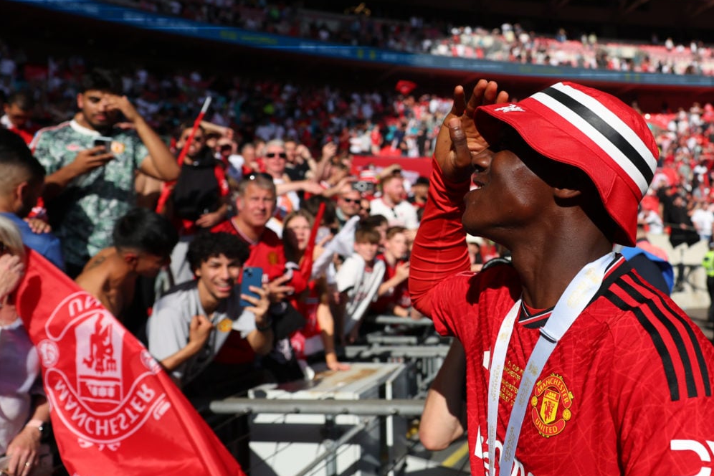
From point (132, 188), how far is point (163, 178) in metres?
0.21

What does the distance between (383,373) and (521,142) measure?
316 centimetres

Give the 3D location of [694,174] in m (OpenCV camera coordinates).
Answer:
(12.79, -2.41, 28.78)

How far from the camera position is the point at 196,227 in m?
5.46

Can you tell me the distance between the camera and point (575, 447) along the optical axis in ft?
4.98

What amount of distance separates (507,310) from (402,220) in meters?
7.29

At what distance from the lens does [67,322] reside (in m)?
2.86

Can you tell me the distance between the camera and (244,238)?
16.6ft

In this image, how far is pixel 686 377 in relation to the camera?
1.40 m

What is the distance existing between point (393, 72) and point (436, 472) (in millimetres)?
28927

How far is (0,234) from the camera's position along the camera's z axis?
108 inches

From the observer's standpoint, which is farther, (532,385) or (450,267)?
(450,267)

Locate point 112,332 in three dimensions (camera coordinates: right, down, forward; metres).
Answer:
(-0.94, 0.37, 2.91)

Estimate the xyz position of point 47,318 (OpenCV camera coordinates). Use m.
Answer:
(-1.16, 0.30, 2.84)

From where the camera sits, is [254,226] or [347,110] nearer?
[254,226]

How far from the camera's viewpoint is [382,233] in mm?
7169

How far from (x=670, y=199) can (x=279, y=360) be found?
17700 millimetres

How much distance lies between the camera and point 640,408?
4.63ft

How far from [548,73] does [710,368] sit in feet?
112

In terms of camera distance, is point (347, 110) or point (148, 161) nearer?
point (148, 161)

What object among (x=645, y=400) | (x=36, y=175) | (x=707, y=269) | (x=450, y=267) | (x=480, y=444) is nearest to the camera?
(x=645, y=400)

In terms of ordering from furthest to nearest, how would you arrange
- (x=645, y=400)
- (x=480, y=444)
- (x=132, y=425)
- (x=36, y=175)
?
(x=36, y=175), (x=132, y=425), (x=480, y=444), (x=645, y=400)

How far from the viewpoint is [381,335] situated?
6834mm
